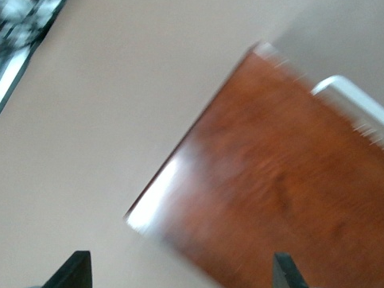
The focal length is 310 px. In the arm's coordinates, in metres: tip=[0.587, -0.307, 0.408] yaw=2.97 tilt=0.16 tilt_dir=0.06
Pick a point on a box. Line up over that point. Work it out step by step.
Box: pixel (294, 204)
Spot straight below the gripper: (219, 183)
Gap right in the image ~ 0.086 m
Gap up in the image ~ -0.025 m
Image right, in the arm's axes = (cos(yaw), sin(yaw)) = (cos(2.97), sin(2.97)) = (-0.985, 0.171)
Image up, in the arm's axes = (-sin(yaw), cos(yaw)) = (-0.171, -0.985)
Move = gap right * image right + gap up * image up = 0.086 * (-0.985, 0.171) + (-0.025) * (-0.171, -0.985) = (-0.080, 0.039) m
New position = tip + move = (0.587, -0.307) + (-0.080, 0.039) = (0.507, -0.268) m
Distance to move = sqrt((-0.080)**2 + 0.039**2) = 0.089 m
Lined up before moving (within 0.02 m)? 0.089 >= 0.02, so no
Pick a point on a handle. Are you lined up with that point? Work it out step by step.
Handle: pixel (378, 118)
Spot straight below the gripper: (219, 183)
Gap right in the image ~ 0.193 m
Gap up in the image ~ 0.072 m
Image right, in the arm's axes = (cos(yaw), sin(yaw)) = (cos(2.97), sin(2.97)) = (-0.985, 0.171)
Image up, in the arm's axes = (-sin(yaw), cos(yaw)) = (-0.171, -0.985)
Move = gap right * image right + gap up * image up = 0.193 * (-0.985, 0.171) + 0.072 * (-0.171, -0.985) = (-0.202, -0.038) m
New position = tip + move = (0.587, -0.307) + (-0.202, -0.038) = (0.385, -0.345) m
Distance to move = sqrt((-0.202)**2 + (-0.038)**2) = 0.206 m
Lined up (within 0.02 m)? 0.206 >= 0.02, so no
